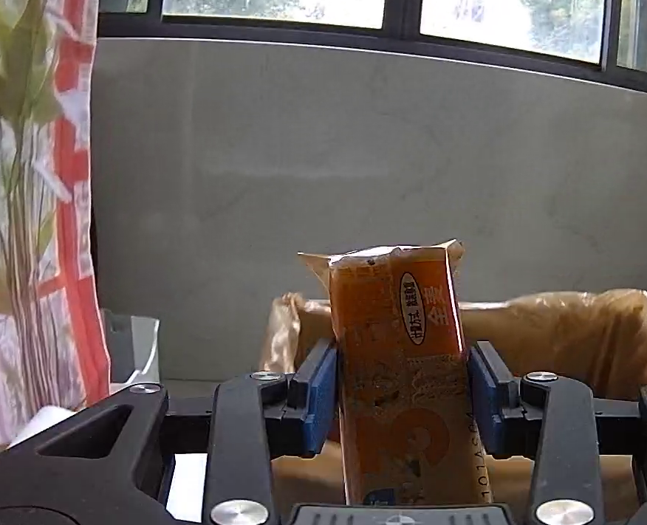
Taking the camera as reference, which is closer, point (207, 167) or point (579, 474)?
point (579, 474)

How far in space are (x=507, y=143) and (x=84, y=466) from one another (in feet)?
5.29

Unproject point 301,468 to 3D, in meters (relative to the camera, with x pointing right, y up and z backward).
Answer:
(-0.011, -0.083, -0.213)

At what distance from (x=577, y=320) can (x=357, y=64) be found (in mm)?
1170

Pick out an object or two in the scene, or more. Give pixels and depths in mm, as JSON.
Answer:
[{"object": "orange snack packet", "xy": [401, 372], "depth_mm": 135}, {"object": "plastic-lined box", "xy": [604, 335], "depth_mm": 416}]

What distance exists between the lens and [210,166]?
145.8 cm

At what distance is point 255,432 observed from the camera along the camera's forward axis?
8.6 centimetres

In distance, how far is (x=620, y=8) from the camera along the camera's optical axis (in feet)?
5.10

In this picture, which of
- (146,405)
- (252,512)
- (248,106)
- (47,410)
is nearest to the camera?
(252,512)

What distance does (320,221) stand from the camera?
153.9cm

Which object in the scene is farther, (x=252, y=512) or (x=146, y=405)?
(x=146, y=405)

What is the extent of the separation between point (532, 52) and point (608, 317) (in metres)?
1.42

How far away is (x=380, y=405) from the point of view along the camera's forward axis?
0.13 meters

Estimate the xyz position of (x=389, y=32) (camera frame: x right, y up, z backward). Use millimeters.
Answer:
(184, 680, -1532)

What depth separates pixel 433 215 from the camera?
1576 millimetres

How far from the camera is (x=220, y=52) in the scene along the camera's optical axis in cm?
137.6

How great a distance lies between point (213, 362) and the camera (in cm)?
163.8

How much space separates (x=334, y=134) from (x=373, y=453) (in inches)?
55.01
